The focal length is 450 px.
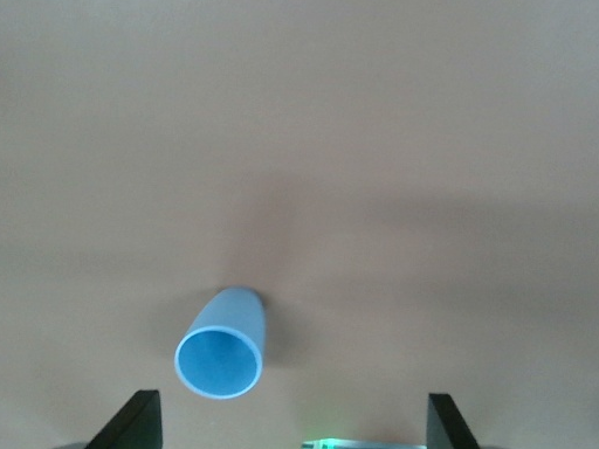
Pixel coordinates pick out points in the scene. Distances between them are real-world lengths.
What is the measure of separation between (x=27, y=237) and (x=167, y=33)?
10.39 inches

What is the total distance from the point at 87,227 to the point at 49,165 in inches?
2.78

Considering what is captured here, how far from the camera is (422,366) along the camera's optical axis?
52.7 centimetres

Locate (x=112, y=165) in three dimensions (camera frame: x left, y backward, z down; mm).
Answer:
(186, -466, -59)

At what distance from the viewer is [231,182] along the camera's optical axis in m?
0.465

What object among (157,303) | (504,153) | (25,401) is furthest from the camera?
(25,401)

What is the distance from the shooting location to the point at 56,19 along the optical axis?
0.424m

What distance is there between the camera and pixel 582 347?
510 mm

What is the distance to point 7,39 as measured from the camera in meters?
0.432

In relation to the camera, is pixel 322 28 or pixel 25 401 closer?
pixel 322 28

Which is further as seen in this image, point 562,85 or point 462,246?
point 462,246

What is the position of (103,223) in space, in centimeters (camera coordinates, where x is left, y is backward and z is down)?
(20.4, -48.7, 0.0)

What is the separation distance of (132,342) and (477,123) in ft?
1.470

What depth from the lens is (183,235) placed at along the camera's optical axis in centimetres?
48.7

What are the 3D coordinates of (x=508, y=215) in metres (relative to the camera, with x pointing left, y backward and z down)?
(-0.220, -0.462, -0.009)

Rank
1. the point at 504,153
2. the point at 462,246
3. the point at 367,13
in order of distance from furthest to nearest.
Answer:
the point at 462,246 → the point at 504,153 → the point at 367,13

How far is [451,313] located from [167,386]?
13.73 inches

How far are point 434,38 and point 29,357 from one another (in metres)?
0.567

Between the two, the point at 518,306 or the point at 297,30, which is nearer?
the point at 297,30

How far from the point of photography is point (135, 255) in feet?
1.632

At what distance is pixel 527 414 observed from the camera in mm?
545

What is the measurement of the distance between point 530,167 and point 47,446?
0.672 m

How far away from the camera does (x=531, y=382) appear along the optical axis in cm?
52.9
